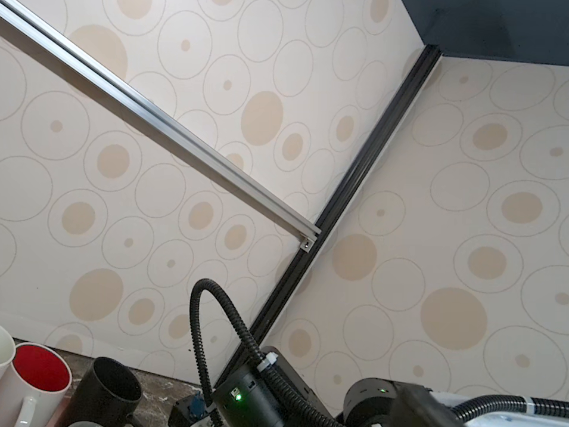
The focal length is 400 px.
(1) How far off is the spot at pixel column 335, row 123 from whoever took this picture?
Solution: It's 94.9 cm away.
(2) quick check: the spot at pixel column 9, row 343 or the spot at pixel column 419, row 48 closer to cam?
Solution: It's the spot at pixel column 9, row 343.
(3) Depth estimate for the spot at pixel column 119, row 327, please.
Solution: Around 77.3 cm.
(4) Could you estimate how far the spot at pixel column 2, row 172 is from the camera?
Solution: 52.4 cm, roughly.
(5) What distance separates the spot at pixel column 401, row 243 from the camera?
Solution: Somewhere near 93.8 cm.
